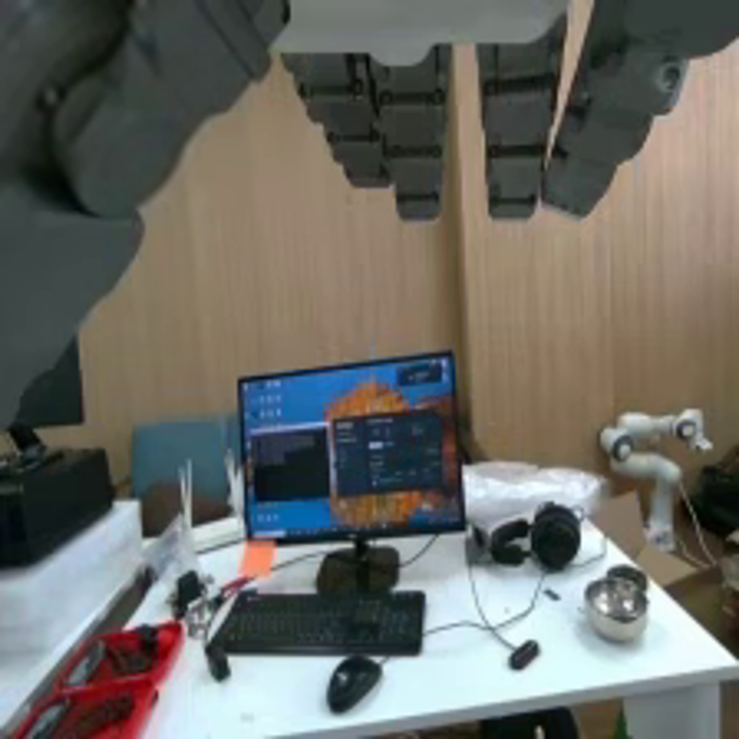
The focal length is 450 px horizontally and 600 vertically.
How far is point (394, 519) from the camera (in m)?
1.09
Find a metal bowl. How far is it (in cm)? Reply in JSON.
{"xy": [618, 608], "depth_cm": 83.6}
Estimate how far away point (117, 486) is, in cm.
270.4
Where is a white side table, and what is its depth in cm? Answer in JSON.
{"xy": [486, 691], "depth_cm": 76.4}
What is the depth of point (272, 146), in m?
2.76
